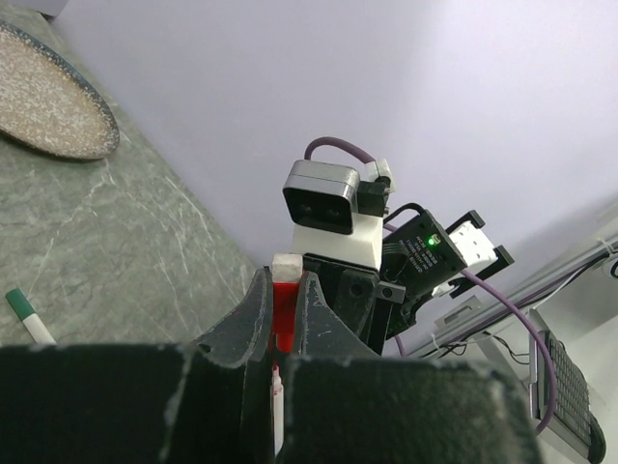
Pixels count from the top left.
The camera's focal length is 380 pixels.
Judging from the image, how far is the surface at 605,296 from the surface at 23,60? I'd say 114.9 cm.
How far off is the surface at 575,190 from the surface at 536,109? Around 17.0 cm, point to point.
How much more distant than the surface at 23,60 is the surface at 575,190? 12.5 cm farther.
